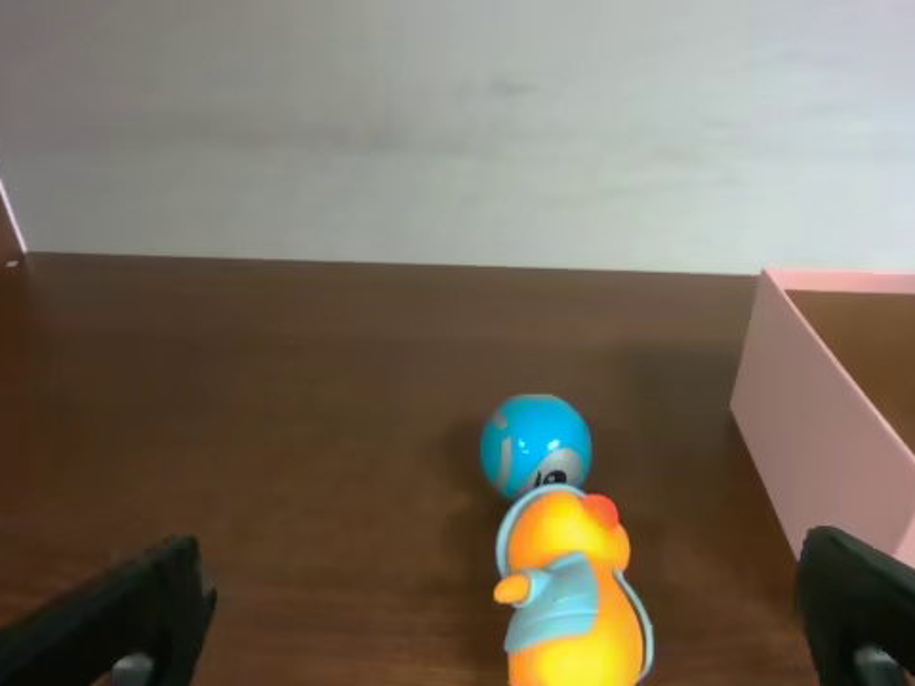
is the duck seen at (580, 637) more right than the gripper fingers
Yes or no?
yes
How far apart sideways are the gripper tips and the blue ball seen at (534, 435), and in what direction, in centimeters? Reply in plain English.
The horizontal offset in the image from the tool tip to the blue ball seen at (534, 435) is 1.3 centimeters right.
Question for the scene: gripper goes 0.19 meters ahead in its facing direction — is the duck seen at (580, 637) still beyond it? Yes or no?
no
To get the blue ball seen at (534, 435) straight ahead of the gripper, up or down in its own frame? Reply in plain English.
To aim directly at the blue ball seen at (534, 435), the end effector must shift, in its own frame, down.
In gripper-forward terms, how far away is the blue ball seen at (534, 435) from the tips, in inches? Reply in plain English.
For the fingertips to be even with the blue ball seen at (534, 435), the arm must advance 7.5 inches.
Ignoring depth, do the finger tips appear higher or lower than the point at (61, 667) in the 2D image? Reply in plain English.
The finger tips are higher in the 2D image.
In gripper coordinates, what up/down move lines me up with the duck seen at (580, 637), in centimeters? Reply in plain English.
The gripper's vertical error to the duck seen at (580, 637), expressed in its own frame, is 12.0 centimeters down.
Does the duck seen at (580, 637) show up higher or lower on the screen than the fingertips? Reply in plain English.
The duck seen at (580, 637) is lower in the picture.
